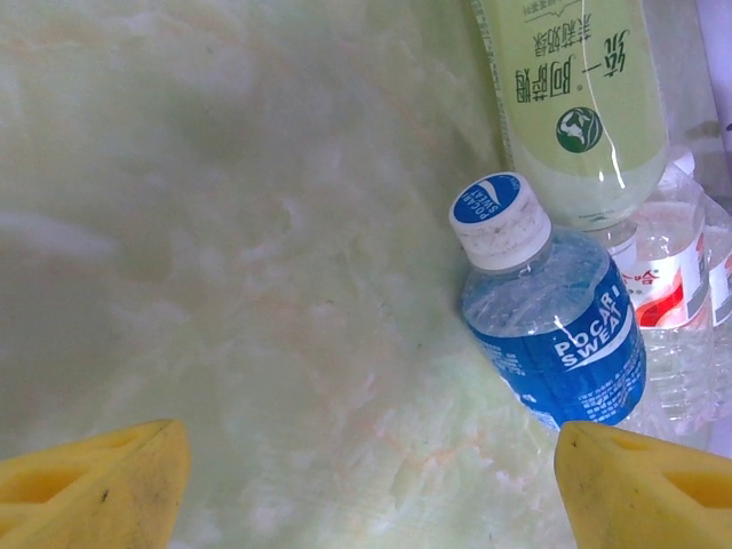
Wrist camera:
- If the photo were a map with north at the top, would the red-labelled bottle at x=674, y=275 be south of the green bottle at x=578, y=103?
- yes
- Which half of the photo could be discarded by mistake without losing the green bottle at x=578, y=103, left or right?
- left
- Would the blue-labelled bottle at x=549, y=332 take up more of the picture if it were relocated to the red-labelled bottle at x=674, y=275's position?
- no
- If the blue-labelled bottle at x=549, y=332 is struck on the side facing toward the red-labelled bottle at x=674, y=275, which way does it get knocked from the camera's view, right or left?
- left
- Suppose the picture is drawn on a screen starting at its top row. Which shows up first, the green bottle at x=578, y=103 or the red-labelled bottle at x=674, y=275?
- the green bottle
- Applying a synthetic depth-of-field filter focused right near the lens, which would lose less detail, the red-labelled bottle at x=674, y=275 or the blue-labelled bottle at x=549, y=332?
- the blue-labelled bottle
